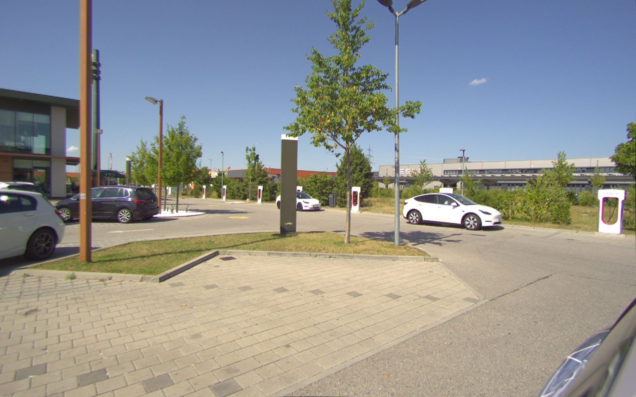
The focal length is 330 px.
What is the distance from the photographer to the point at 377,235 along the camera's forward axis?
1116 centimetres

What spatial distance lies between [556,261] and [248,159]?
32.5m

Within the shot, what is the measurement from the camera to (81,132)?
5.94m

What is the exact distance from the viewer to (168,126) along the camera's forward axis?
64.0ft

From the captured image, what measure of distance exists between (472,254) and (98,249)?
348 inches

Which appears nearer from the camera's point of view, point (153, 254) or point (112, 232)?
point (153, 254)

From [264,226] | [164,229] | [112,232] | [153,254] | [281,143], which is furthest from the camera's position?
[264,226]

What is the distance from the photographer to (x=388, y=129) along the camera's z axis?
7713 millimetres

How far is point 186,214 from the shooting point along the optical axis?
17.6 metres

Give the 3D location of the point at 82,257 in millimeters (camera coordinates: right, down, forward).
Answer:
(-4252, 1116, 6043)

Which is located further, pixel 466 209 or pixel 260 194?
pixel 260 194

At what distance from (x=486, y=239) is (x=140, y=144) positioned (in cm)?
2524

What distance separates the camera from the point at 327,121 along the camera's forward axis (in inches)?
294

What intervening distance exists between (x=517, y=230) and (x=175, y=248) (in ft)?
45.3

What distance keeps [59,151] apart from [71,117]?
22.0 ft

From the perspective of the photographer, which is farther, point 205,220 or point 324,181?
point 324,181

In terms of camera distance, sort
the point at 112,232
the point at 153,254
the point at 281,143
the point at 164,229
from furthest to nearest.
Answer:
1. the point at 164,229
2. the point at 112,232
3. the point at 281,143
4. the point at 153,254

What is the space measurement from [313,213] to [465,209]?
385 inches

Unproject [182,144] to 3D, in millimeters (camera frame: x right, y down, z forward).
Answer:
(-7089, -2630, 17764)

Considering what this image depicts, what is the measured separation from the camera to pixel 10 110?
29.6m

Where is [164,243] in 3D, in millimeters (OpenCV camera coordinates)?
(-3800, 1209, 8350)

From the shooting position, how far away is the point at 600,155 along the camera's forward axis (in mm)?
62398

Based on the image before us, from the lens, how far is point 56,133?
31710mm
